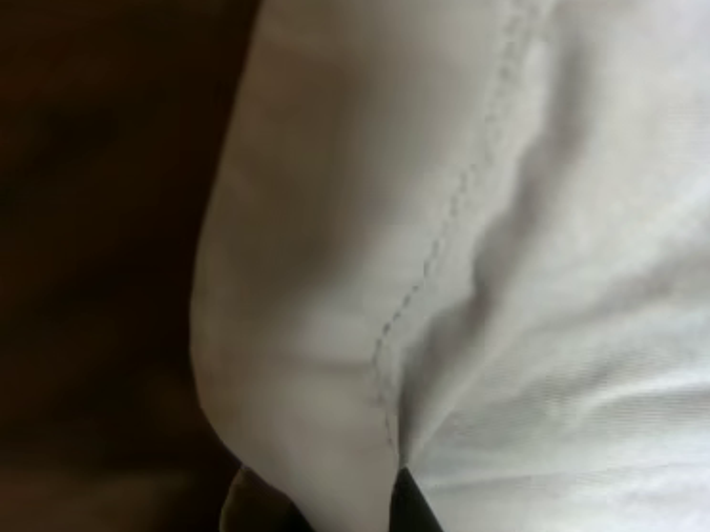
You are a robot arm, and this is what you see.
<question>I'm trying to figure out if the spot at (x=281, y=16) or the spot at (x=506, y=391) is closer to the camera. Which?</question>
<answer>Pretty sure it's the spot at (x=281, y=16).</answer>
<question>Can you tell how far the spot at (x=48, y=510) is from the camera?</question>
<answer>0.094m.</answer>
<question>Say the depth of the spot at (x=67, y=313).</question>
<answer>About 0.084m.</answer>
<question>Which is the more distant of the spot at (x=623, y=491) and the spot at (x=39, y=153)?</question>
<answer>It would be the spot at (x=623, y=491).</answer>
<question>What's the distance to the spot at (x=86, y=527) from the camera position?</question>
<answer>That's 0.096m.</answer>
